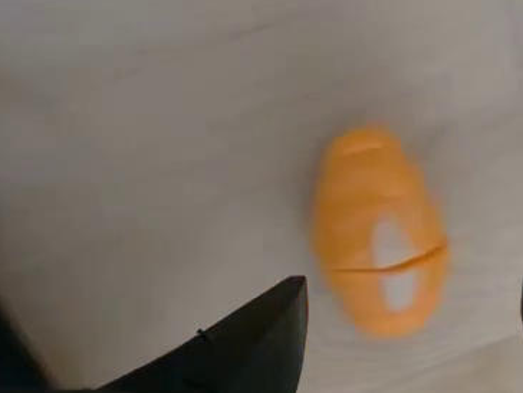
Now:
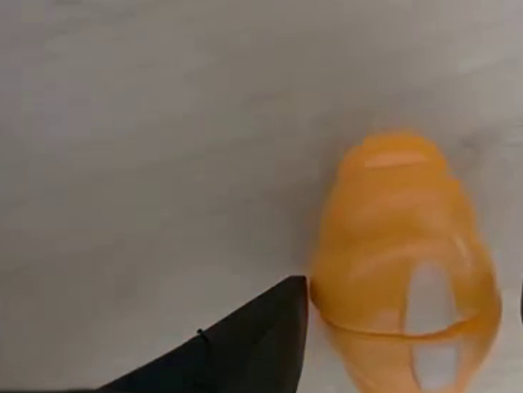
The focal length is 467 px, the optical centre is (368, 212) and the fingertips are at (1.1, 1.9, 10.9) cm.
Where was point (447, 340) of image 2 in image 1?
[406, 271]
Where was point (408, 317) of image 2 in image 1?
[374, 256]
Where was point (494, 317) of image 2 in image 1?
[444, 256]
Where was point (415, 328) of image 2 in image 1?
[380, 263]
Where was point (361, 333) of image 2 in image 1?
[341, 270]
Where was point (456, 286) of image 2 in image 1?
[409, 231]
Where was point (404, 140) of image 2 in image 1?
[370, 132]
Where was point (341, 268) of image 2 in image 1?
[329, 223]
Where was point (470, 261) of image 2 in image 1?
[419, 213]
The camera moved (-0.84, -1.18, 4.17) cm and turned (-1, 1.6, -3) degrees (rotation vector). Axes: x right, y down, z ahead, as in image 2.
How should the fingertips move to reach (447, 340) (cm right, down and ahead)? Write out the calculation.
In image 1: (406, 271)
Lens distortion: small
With the camera's turn undone = (406, 271) rotated by (1, -1.6, 3) degrees = (390, 264)
Shift in y = 264 - 340 = -76 px
Pixels from centre = 264 - 212 = 52 px
Depth = (focal length * move down - pixels from centre * move ahead) / shift = (467 * (-1.18) - 52 * 4.17) / (-76) = (-551.06 - 216.84) / (-76) = -767.9 / (-76) = 10.1 cm
Right of the camera = (x - centre x) * depth / focal length = (447 - 368) * 10.1 / 467 = 1.7 cm
Down from the camera = (y - centre y) * depth / focal length = (340 - 212) * 10.1 / 467 = 2.8 cm
From the fingertips = (right, down, depth) - fingertips = (1.7, 2.8, 10.1) - (1.1, 1.9, 10.9) = (0.6, 0.9, -0.8) cm
Would the fingertips close on that exact spot? yes
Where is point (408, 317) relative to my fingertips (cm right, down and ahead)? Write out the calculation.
In image 1: (374, 256)
Lens distortion: small
With the camera's turn undone = (374, 256) rotated by (1, -1.6, 3) degrees = (359, 248)
Shift in y = 248 - 317 = -69 px
Pixels from centre = 248 - 212 = 36 px
Depth = (focal length * move down - pixels from centre * move ahead) / shift = (467 * (-1.18) - 36 * 4.17) / (-69) = (-551.06 - 150.12) / (-69) = -701.18 / (-69) = 10.2 cm
Right of the camera = (x - centre x) * depth / focal length = (408 - 368) * 10.2 / 467 = 0.9 cm
Down from the camera = (y - centre y) * depth / focal length = (317 - 212) * 10.2 / 467 = 2.3 cm
From the fingertips = (right, down, depth) - fingertips = (0.9, 2.3, 10.2) - (1.1, 1.9, 10.9) = (-0.2, 0.4, -0.7) cm
Would the fingertips close on that exact spot? yes
